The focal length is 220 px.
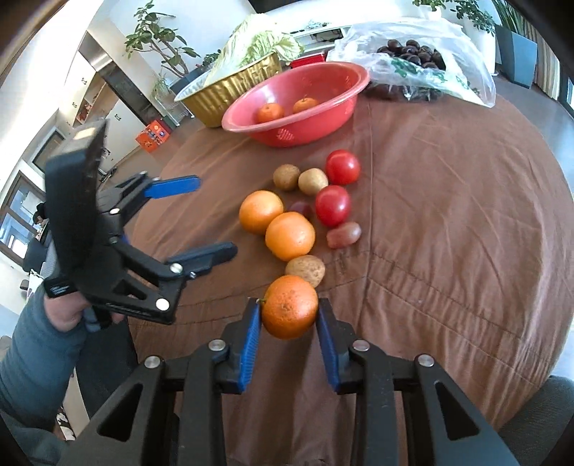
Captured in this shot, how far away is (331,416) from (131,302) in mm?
139

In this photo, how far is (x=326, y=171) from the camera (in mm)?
182

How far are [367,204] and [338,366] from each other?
0.135m

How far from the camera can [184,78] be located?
159.6 centimetres

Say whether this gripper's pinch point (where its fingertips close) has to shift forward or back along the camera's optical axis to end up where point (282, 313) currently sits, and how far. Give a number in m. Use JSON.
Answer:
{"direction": "back", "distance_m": 0.024}

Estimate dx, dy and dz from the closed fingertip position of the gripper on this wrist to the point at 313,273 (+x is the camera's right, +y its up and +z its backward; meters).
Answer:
(0.015, 0.020, -0.011)

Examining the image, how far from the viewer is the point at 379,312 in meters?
0.127

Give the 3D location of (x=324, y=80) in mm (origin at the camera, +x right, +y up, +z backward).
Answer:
(55, 249, -251)

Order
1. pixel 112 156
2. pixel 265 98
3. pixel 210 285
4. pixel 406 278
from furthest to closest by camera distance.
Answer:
pixel 112 156 > pixel 265 98 > pixel 210 285 > pixel 406 278

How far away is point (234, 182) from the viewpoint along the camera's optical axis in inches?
10.03

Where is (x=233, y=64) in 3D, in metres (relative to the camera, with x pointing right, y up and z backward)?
(-0.093, 0.318, -0.272)

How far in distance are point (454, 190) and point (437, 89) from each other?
0.162 metres

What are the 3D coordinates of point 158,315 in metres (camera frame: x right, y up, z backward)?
(-0.075, -0.039, -0.108)

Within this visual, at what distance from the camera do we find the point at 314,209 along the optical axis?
18.6cm

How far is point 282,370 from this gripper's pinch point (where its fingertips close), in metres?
0.047

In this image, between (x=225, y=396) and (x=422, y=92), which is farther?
(x=422, y=92)

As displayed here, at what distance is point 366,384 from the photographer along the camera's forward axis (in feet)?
0.184

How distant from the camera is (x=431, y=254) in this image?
0.424 feet

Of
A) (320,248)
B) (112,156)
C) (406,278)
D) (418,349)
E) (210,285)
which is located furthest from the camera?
(112,156)

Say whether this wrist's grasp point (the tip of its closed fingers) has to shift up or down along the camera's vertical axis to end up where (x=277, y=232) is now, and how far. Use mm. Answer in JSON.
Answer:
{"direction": "up", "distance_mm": 48}

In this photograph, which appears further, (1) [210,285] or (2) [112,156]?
(2) [112,156]

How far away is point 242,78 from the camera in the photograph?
0.282 meters

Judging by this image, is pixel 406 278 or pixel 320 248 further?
pixel 320 248

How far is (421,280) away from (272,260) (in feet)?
0.380

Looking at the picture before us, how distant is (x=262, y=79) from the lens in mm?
303

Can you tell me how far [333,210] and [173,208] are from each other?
249mm

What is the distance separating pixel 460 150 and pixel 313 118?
0.155 meters
